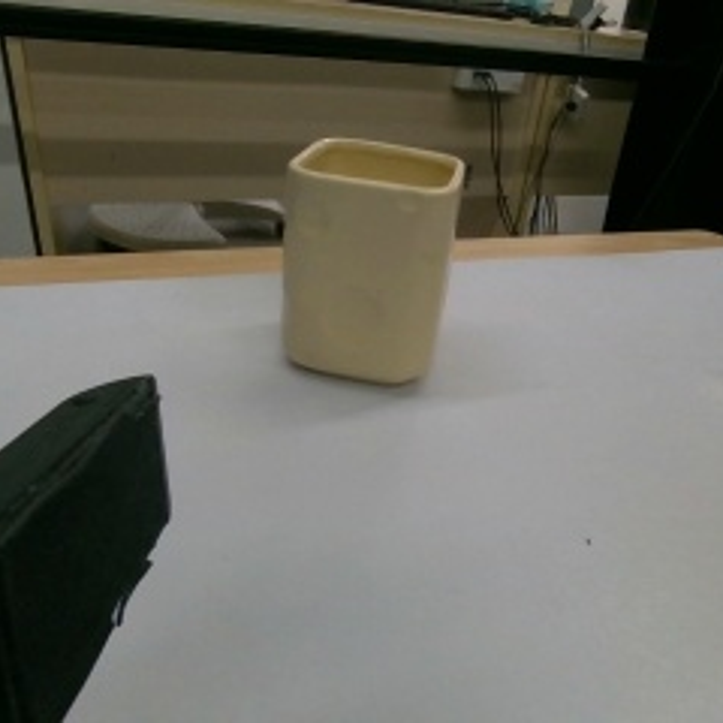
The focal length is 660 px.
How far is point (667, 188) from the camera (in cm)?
146.2
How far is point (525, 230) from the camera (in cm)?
180.3
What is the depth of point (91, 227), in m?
1.728
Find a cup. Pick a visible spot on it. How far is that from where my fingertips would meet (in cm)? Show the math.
Where the fingertips would meet: pixel (445, 405), depth ≈ 11.4 cm
Cup: pixel (372, 260), depth ≈ 30.9 cm
Ahead = object depth − fingertip depth = 30.9 − 11.4 = 19.5 cm
Right of the fingertips ≈ -1.8 cm
Down from the fingertips ≈ -5.5 cm
Straight-line distance = √(ahead² + right² + down²) = √(19.5² + (-1.8)² + (-5.5)²) = 20.3 cm
